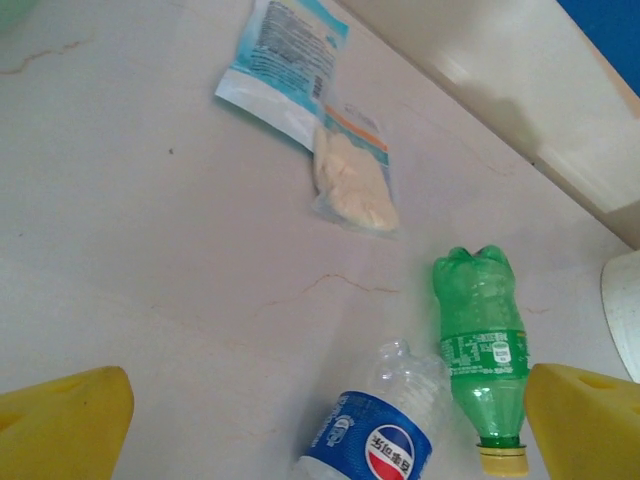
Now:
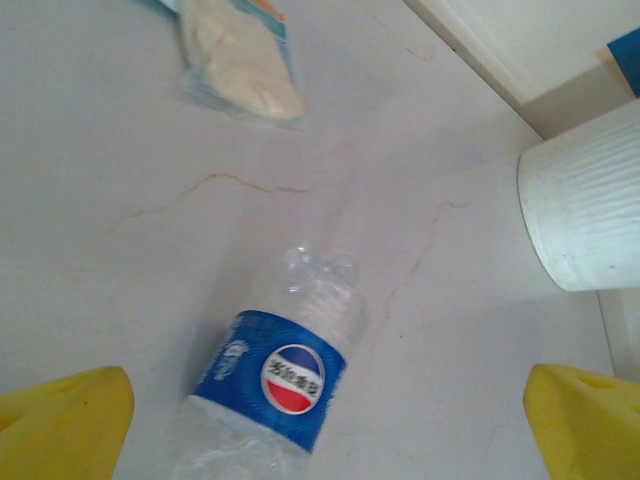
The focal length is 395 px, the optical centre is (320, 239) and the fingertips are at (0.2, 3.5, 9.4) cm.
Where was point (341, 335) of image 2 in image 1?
[429, 423]
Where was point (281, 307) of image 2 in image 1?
[377, 391]
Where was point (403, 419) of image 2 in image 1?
out of view
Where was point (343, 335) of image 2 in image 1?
[430, 423]
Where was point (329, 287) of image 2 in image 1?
[419, 379]
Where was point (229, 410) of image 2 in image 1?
[339, 472]
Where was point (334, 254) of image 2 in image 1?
[420, 349]
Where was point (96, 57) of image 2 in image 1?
[258, 188]
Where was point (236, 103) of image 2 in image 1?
[349, 219]
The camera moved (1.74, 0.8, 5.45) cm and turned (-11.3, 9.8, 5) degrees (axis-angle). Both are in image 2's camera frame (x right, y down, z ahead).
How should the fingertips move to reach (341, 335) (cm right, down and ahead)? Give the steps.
Match in image 1: (429, 423)
Lens distortion: small
Without the rotation = (429, 423) rotated by (11.3, -9.8, -5) degrees = (365, 325)
Shift in x = 365 - 341 = 24 px
Pixels from centre = 365 - 320 = 45 px
Depth = (focal length * move right - pixels from centre * move ahead) / shift = (395 * 1.74 - 45 * 5.45) / 24 = (687.3 - 245.25) / 24 = 442.05 / 24 = 18.4 cm
Right of the camera = (x - centre x) * depth / focal length = (341 - 320) * 18.4 / 395 = 1.0 cm
Down from the camera = (y - centre y) * depth / focal length = (335 - 239) * 18.4 / 395 = 4.5 cm
Offset = (right, down, depth) - fingertips = (1.0, 4.5, 18.4) - (0.2, 3.5, 9.4) = (0.8, 1.0, 9.0) cm
Would closing now pinch that exact spot? no
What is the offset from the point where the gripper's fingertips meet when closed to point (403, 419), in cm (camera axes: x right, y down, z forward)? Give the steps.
Match in image 1: out of view, so can't triangulate
Depth by eye: about 27.1 cm
Right of the camera: about 5.7 cm
Down from the camera: about 12.5 cm
Offset = (right, down, depth) - fingertips = (5.7, 12.5, 27.1) - (0.2, 3.5, 9.4) = (5.5, 9.0, 17.7) cm
Would closing now pinch that exact spot? no
